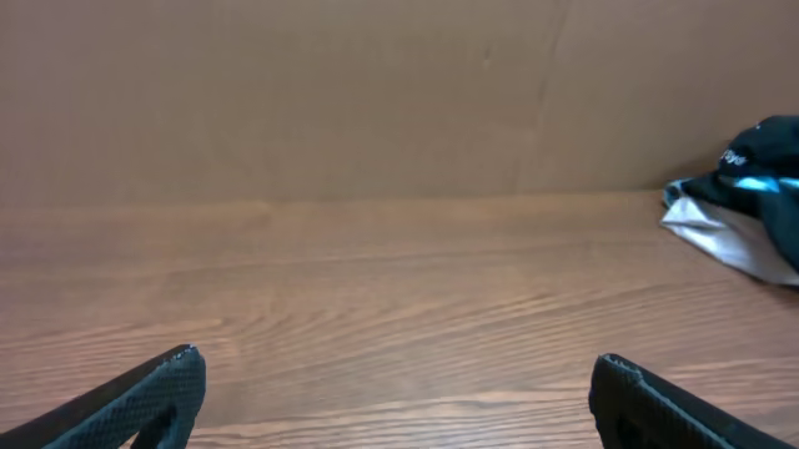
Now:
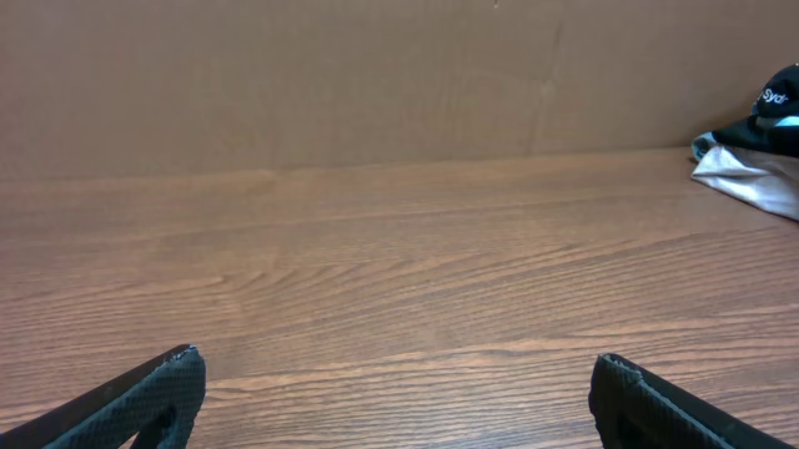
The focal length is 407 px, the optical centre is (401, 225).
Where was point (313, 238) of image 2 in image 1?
[308, 280]
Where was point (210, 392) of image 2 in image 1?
[212, 437]
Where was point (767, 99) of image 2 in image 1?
[728, 159]
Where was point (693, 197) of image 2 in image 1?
[660, 245]
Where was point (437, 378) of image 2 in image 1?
[415, 428]
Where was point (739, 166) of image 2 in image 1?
[702, 219]
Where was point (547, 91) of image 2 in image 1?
[531, 137]
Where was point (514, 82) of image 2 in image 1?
[501, 129]
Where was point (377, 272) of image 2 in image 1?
[366, 318]
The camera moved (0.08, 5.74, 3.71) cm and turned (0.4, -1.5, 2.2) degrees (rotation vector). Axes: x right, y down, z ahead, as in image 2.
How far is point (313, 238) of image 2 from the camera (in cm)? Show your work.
In image 1: (308, 280)
Lens distortion: small
With the camera's turn undone = (308, 280) rotated by (-0.4, 1.5, -2.2) degrees = (321, 286)
Shift in y = 286 - 238 = 48 px
Pixels from centre = 286 - 225 = 61 px
Depth = (focal length × move down - pixels from centre × move ahead) / shift = (407 × 5.74 - 61 × 3.71) / 48 = (2336.18 - 226.31) / 48 = 2109.87 / 48 = 44.0 cm
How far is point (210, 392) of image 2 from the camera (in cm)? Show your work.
In image 1: (212, 437)
Lens distortion: small
With the camera's turn undone = (212, 437) rotated by (-0.4, 1.5, -2.2) degrees = (232, 445)
Shift in y = 445 - 392 = 53 px
Pixels from centre = 445 - 225 = 220 px
Depth = (focal length × move down - pixels from centre × move ahead) / shift = (407 × 5.74 - 220 × 3.71) / 53 = (2336.18 - 816.2) / 53 = 1519.98 / 53 = 28.7 cm
